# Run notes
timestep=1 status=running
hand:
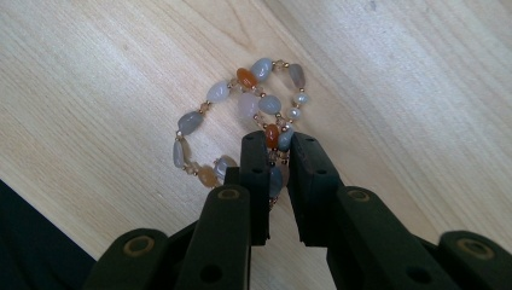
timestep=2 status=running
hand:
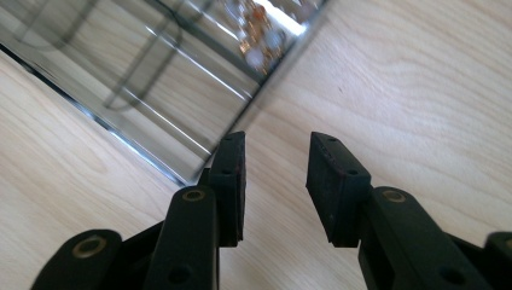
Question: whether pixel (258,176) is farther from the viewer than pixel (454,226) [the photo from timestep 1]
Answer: No.

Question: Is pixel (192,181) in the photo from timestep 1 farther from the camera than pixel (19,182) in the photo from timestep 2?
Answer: No.

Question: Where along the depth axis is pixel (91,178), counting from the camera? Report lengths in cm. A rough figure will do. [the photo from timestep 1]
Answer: 13

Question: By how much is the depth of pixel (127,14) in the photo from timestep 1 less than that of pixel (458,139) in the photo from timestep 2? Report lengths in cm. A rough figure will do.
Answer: 4

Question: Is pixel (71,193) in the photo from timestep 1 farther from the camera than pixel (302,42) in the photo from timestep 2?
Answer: No.

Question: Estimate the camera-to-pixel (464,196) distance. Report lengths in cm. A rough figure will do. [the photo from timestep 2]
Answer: 15

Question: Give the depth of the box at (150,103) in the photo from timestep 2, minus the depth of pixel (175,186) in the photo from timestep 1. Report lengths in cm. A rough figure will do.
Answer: 3

